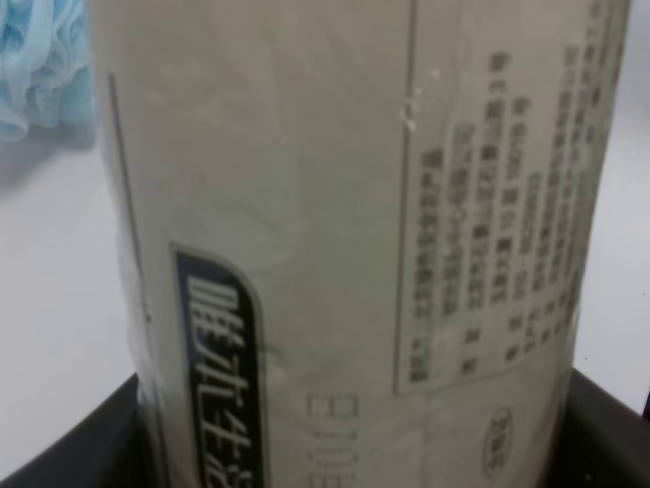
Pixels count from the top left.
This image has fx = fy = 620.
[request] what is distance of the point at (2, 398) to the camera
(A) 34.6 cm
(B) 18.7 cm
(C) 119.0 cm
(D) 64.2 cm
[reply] (A)
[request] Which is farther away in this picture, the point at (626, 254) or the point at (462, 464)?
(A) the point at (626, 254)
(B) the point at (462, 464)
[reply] (A)
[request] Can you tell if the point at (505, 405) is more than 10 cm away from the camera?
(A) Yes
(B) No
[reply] (B)
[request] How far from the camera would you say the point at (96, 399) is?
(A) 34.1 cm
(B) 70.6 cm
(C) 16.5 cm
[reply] (A)
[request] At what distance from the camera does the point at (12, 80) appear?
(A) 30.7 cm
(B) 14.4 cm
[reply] (A)
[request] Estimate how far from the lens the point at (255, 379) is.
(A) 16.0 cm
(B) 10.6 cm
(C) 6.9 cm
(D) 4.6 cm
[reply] (C)
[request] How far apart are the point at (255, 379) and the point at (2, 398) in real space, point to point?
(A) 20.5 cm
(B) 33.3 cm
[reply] (B)
